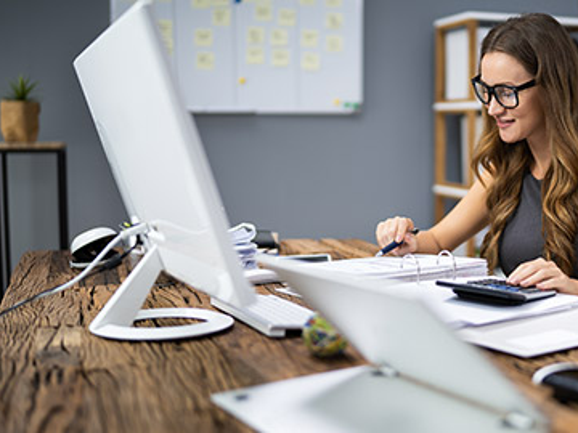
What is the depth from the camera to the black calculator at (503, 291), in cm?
122.2
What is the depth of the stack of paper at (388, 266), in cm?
149.2
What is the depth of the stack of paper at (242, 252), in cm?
153.9
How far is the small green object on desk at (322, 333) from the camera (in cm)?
99.4
